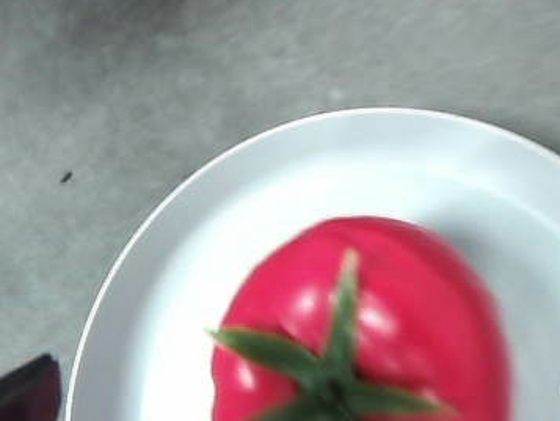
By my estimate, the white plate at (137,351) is 9 inches from the camera.
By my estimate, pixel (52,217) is 10 inches from the camera.
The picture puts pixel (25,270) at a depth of 10 inches.
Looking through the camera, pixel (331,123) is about 9 inches away.
